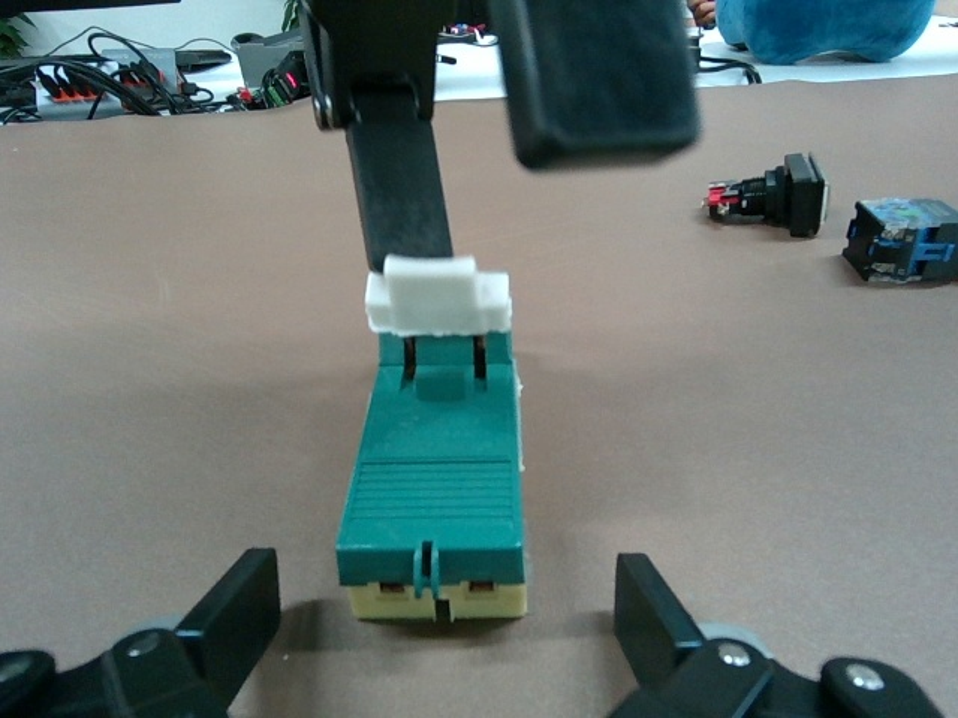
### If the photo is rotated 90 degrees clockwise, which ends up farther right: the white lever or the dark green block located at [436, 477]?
The white lever

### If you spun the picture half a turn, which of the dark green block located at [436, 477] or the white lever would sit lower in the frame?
The white lever

